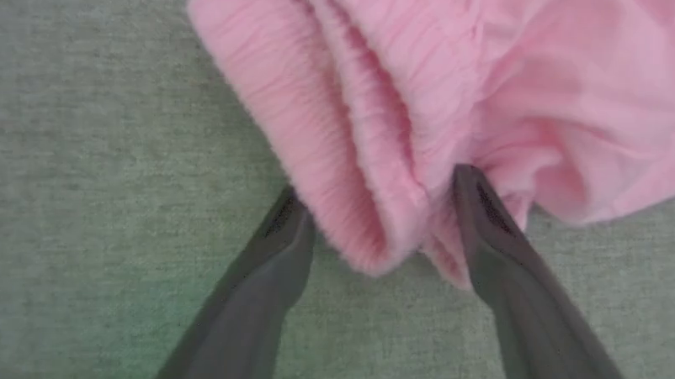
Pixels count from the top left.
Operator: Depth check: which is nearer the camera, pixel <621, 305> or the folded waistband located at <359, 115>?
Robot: folded waistband located at <359, 115>
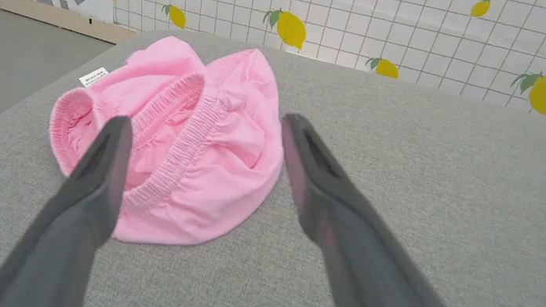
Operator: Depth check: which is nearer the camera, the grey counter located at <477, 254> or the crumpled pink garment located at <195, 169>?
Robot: crumpled pink garment
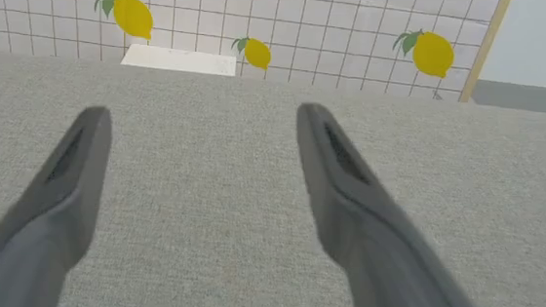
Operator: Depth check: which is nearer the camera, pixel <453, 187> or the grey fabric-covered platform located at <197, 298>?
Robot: grey fabric-covered platform located at <197, 298>
